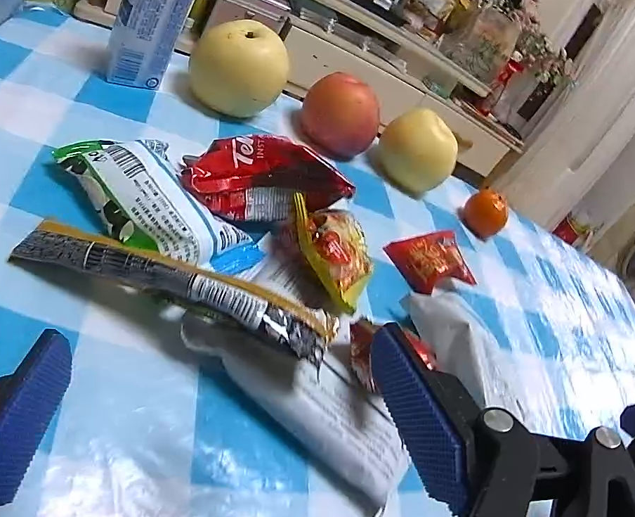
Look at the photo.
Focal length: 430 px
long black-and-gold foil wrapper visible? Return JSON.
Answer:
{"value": true}
